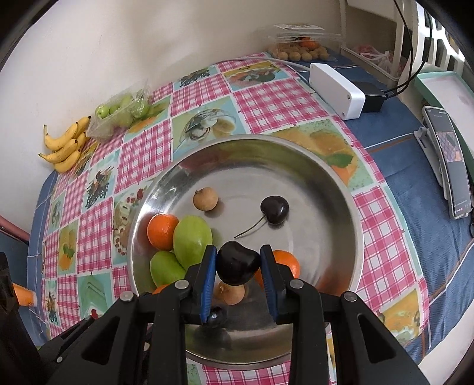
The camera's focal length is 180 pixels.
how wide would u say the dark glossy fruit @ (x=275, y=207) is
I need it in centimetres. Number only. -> 2.5
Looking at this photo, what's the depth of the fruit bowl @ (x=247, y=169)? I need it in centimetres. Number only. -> 20.8
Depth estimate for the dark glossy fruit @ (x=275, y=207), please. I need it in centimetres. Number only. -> 16.6
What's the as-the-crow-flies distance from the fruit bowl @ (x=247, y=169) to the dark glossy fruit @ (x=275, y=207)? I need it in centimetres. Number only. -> 6.5
